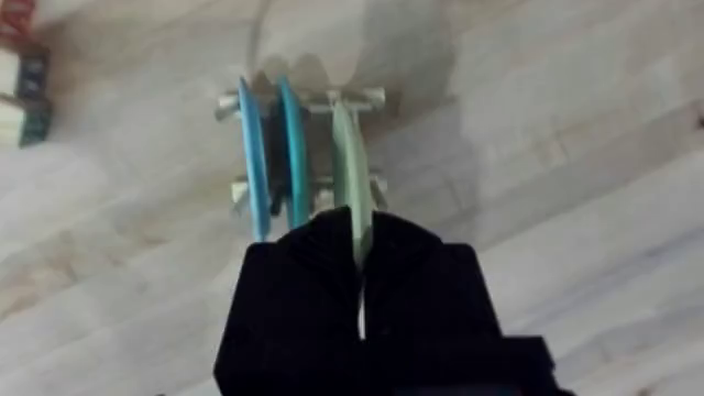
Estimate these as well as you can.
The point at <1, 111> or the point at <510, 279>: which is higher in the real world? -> The point at <1, 111>.
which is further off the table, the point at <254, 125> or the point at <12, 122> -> The point at <254, 125>.
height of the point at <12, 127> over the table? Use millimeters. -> Approximately 30 millimeters.
